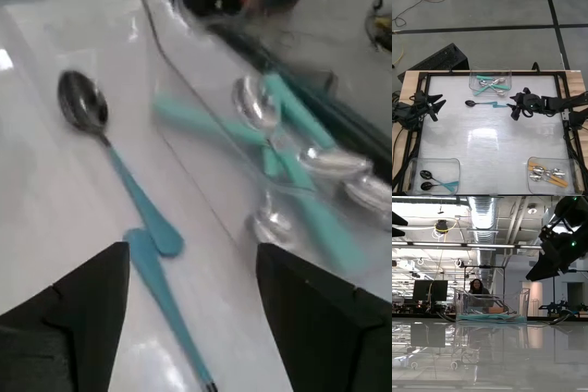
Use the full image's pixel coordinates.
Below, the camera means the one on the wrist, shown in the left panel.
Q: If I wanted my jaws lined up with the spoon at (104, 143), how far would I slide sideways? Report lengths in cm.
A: 6.1 cm to the left
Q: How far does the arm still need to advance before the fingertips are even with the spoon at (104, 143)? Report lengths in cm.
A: 22.1 cm
